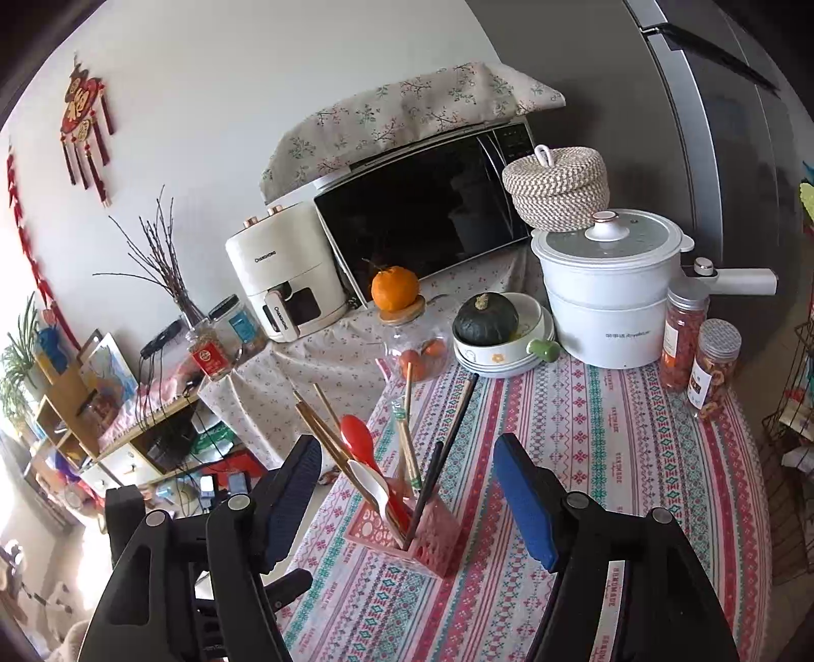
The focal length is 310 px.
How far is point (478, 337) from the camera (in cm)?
45.1
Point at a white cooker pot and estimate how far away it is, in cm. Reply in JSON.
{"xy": [609, 274], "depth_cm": 29.4}
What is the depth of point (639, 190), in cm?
43.9
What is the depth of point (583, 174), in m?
0.306
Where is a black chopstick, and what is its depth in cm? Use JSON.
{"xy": [442, 449], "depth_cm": 23.7}
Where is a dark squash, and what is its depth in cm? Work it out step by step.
Location: (487, 318)
Edges: (455, 319), (518, 319)
Apparent span = 518 − 455 = 63 px
Physical span ≈ 9.8 cm
Depth = focal length × physical span ÷ apparent span = 310 × 9.8 ÷ 63 = 48.2 cm
